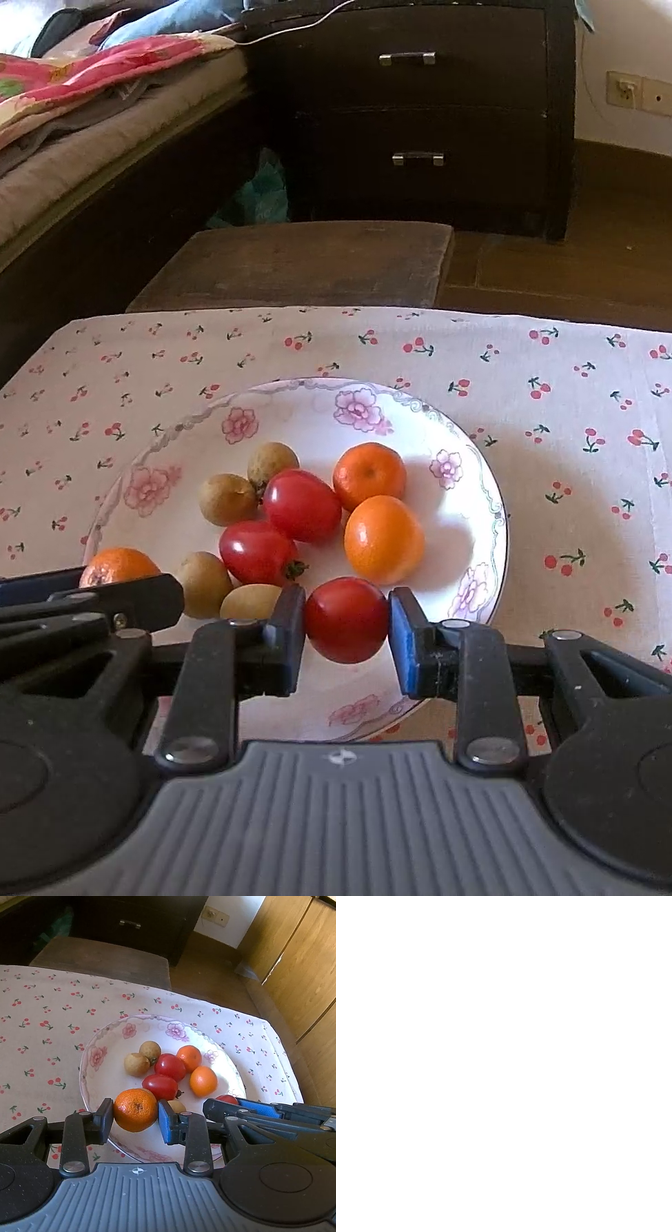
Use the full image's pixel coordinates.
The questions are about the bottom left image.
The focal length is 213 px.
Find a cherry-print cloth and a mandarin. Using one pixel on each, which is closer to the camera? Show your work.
Cherry-print cloth: pixel (5, 1045), depth ≈ 21.6 cm
Mandarin: pixel (135, 1109), depth ≈ 14.0 cm
Comparison: 14.0 < 21.6
Closer to the camera: mandarin
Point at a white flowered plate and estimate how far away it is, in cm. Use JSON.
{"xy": [93, 1067], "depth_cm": 20.6}
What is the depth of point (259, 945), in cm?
95.5
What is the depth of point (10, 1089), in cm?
18.7
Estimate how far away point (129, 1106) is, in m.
0.142
